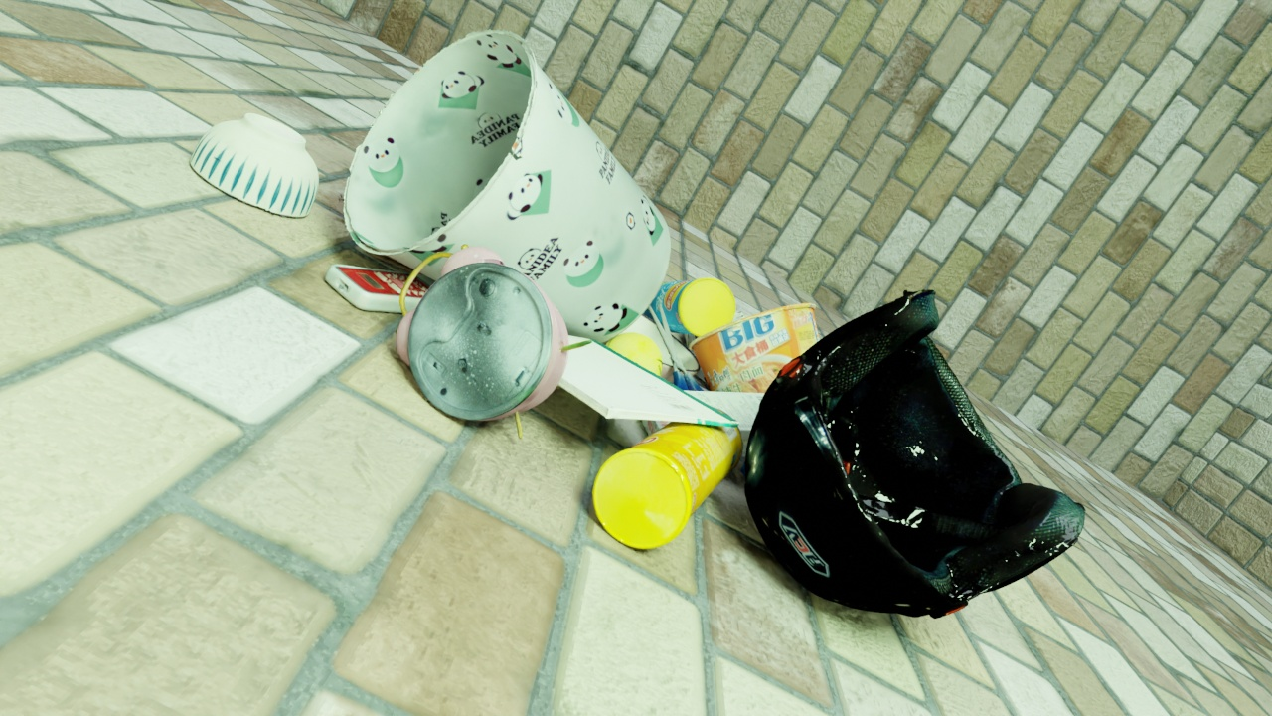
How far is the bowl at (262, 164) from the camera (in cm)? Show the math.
Edges: (200, 138), (317, 190)
Physical size ≈ 12.4 cm
Apparent size = √((317 − 200)² + (190 − 138)²) = 128 px
Focal length ≈ 910 px
Depth = focal length × physical size / apparent size = 910 × 12.4 / 128 = 88.2 cm
